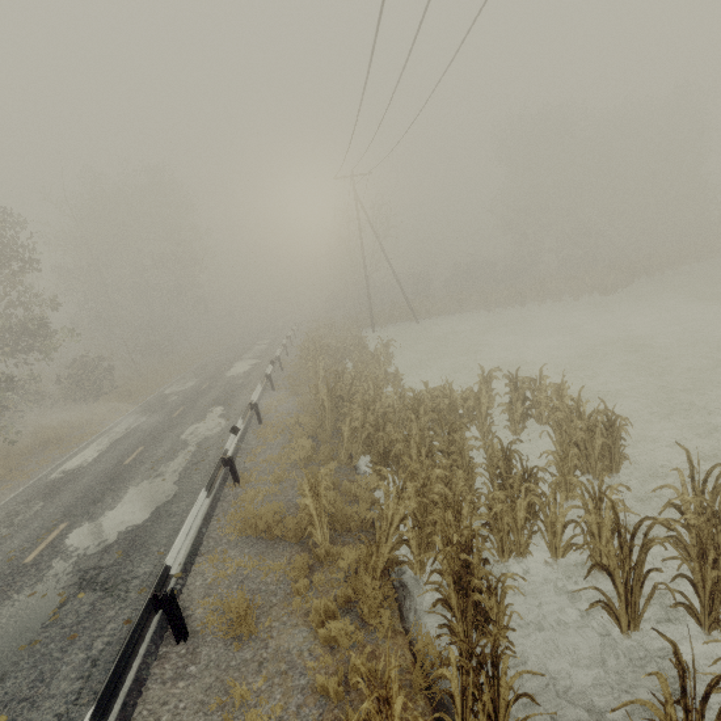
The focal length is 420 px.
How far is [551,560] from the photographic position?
6938 millimetres

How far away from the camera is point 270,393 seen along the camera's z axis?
2039cm

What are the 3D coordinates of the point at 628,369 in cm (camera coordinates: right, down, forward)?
(978, 35, 1545)

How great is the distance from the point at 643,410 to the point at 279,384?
51.9ft

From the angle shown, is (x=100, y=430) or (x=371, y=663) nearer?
(x=371, y=663)

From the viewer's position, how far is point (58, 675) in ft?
18.8

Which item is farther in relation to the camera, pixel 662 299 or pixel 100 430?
pixel 662 299

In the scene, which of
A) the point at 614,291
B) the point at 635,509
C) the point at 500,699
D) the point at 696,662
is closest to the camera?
the point at 500,699

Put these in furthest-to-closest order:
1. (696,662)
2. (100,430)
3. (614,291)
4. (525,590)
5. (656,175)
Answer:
1. (656,175)
2. (614,291)
3. (100,430)
4. (525,590)
5. (696,662)

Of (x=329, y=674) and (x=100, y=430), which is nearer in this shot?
(x=329, y=674)

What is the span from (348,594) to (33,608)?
232 inches

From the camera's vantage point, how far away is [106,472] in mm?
13339

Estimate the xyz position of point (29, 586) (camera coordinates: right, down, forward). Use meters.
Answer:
(-6.45, 4.42, 7.92)

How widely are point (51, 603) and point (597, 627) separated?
894 centimetres

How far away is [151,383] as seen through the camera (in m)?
30.4

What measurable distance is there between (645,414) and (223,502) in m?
11.6

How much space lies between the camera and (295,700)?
495 centimetres

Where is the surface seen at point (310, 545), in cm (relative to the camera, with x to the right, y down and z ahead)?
(-98, 359, 792)
